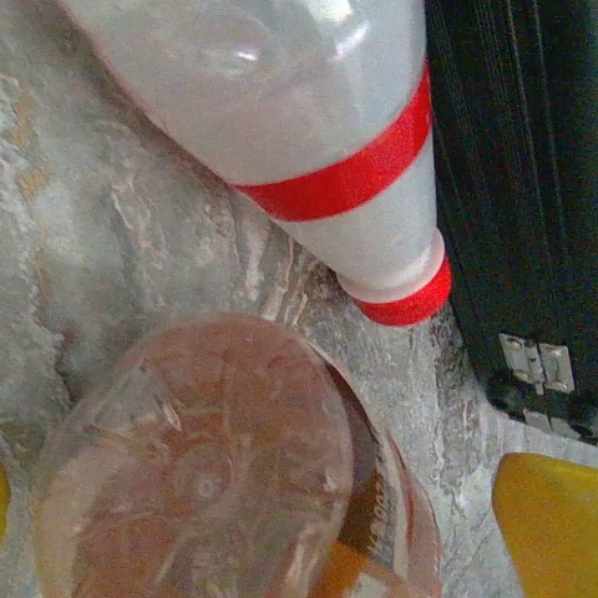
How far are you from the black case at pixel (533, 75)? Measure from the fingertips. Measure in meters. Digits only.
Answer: 0.110
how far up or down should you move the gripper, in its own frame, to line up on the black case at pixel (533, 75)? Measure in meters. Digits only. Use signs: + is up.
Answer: 0.070
